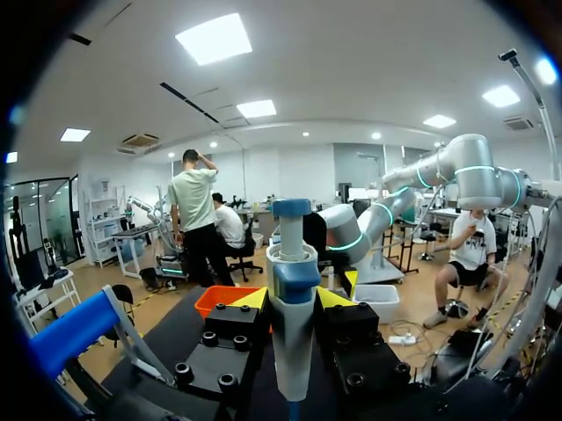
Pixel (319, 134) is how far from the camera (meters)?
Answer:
The depth is 4.274 m.
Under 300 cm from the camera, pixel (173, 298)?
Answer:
Yes
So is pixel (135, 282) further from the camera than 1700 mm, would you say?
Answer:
Yes
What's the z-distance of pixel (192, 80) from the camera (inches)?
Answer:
That's 65.5 in.
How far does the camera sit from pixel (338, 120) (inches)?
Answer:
That's 135.9 in.
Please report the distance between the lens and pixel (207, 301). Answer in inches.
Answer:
The camera is 22.2 in from pixel (207, 301).
